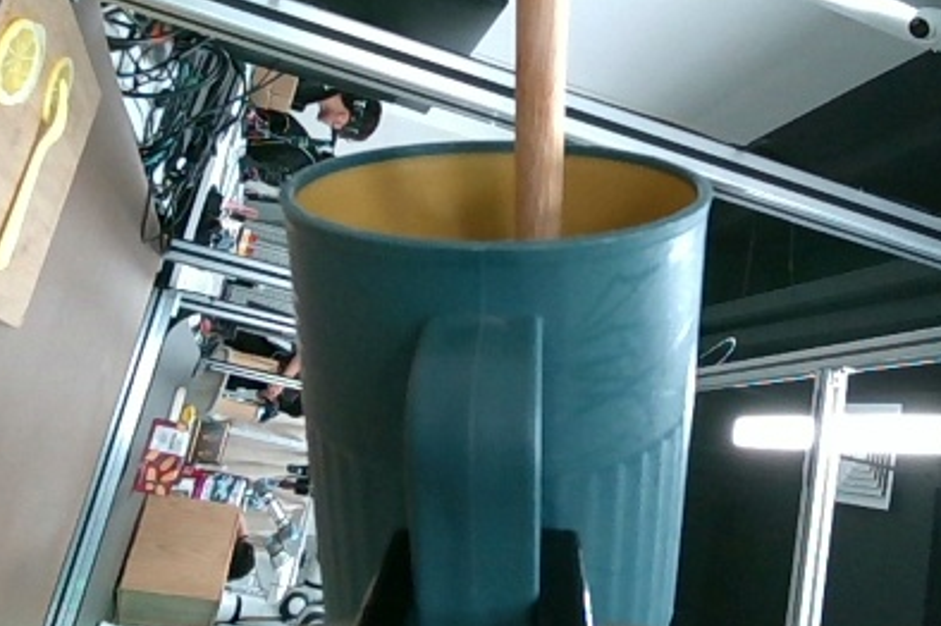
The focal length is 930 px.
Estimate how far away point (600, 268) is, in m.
0.14
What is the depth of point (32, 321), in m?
0.95
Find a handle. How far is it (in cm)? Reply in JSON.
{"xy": [474, 383], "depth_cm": 12.6}
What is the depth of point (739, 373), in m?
1.97
